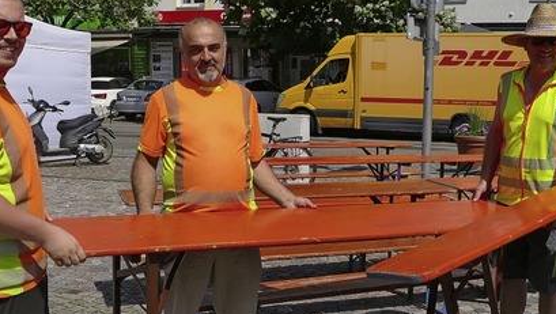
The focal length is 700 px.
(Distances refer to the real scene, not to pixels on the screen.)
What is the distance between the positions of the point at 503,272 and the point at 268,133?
7098 millimetres

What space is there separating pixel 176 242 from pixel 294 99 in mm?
16397

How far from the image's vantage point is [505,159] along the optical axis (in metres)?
3.39

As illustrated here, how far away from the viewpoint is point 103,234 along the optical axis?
8.72 feet

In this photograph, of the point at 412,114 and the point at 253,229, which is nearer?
the point at 253,229

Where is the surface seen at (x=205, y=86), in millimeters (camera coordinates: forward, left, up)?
(3083, 314, 310)

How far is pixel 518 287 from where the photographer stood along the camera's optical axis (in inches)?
134

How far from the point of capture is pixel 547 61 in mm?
3216

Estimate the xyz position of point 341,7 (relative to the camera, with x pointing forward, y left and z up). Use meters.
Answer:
(18.72, -1.73, 4.04)

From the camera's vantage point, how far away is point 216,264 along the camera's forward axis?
313cm

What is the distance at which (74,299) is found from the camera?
500cm

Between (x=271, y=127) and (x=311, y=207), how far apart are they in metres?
7.02

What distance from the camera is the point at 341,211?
3.27 meters

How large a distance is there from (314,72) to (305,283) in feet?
47.8

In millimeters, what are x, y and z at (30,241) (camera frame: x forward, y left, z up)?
(2154, 743, -254)

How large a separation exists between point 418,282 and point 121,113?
21109mm

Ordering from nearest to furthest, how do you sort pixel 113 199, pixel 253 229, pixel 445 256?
1. pixel 445 256
2. pixel 253 229
3. pixel 113 199

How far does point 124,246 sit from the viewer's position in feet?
8.06

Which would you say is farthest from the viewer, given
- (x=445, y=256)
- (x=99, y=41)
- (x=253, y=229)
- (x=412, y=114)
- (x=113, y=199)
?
(x=99, y=41)

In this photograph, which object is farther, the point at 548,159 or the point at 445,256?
the point at 548,159

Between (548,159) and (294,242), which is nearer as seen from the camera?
(294,242)

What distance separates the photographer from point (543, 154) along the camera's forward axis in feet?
10.5

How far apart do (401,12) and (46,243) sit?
1754cm
